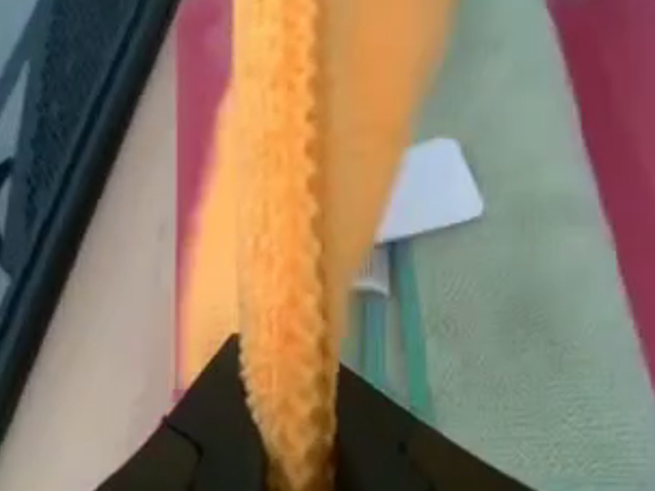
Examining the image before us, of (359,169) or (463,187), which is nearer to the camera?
(359,169)

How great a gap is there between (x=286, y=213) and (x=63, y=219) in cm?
31.0

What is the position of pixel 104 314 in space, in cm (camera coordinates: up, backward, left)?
(-3.5, -33.6, 11.1)

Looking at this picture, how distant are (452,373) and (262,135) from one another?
6.64 inches

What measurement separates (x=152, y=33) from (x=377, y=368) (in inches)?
10.32

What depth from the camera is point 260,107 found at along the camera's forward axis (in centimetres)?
7.4

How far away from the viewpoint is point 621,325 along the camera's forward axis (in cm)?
22.2

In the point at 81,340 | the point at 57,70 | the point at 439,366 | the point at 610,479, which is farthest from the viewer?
the point at 57,70

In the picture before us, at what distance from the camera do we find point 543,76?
0.874 feet

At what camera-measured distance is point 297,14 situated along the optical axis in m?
0.076

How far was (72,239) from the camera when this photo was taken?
1.166 feet

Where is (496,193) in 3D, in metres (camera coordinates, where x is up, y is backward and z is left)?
(0.018, -0.251, -0.056)

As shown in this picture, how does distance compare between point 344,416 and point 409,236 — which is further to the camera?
point 409,236

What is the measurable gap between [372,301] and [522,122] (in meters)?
0.083

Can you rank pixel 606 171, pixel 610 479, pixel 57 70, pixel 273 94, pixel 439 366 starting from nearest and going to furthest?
1. pixel 273 94
2. pixel 610 479
3. pixel 439 366
4. pixel 606 171
5. pixel 57 70

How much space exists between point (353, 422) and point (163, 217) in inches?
11.51

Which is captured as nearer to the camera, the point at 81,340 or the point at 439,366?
the point at 439,366

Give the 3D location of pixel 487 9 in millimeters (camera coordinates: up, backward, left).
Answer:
(89, -279, -59)

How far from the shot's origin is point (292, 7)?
7.6 cm

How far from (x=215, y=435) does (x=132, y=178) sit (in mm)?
319

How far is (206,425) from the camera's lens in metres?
0.073

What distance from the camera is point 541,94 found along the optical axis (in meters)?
0.264

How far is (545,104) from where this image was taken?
262 millimetres
